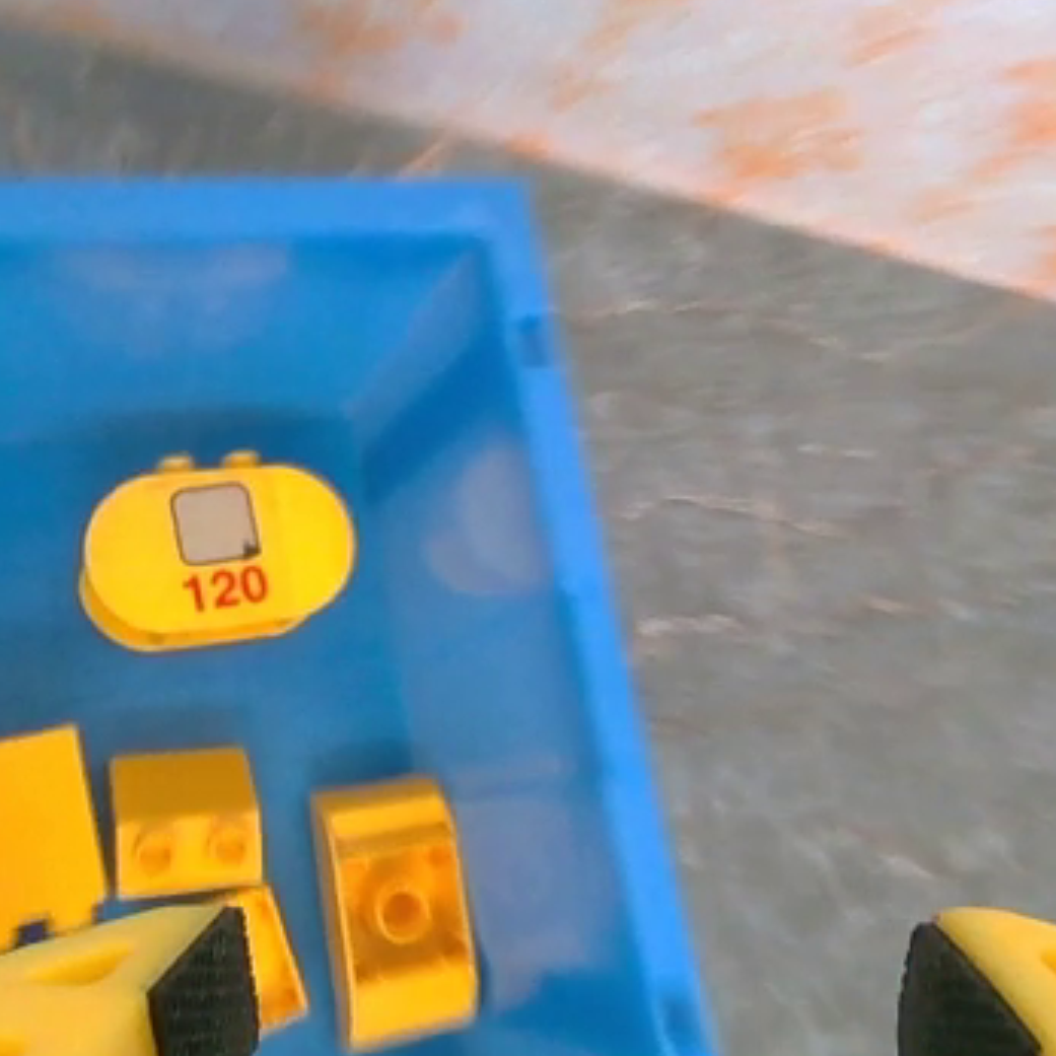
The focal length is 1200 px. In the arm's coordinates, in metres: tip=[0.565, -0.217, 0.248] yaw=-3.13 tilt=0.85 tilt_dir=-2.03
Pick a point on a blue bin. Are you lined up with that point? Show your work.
Blue bin: at (610, 792)
Spot straight below the gripper: (162, 902)
Error right in the image ~ 0.066 m
Error up in the image ~ 0.020 m
Image right, in the arm's axes = (cos(yaw), sin(yaw)) = (cos(-3.13), sin(-3.13)) = (-1.000, -0.012)
Image up, in the arm's axes = (-sin(yaw), cos(yaw)) = (0.012, -1.000)
Move = error right * image right + error up * image up = 0.066 * (-1.000, -0.012) + 0.020 * (0.012, -1.000) = (-0.066, -0.021) m
Target = tip + move = (0.565, -0.217) + (-0.066, -0.021) = (0.499, -0.238) m
Length of the move = sqrt((-0.066)**2 + (-0.021)**2) = 0.069 m
Lined up (within 0.02 m)? 0.069 >= 0.02, so no
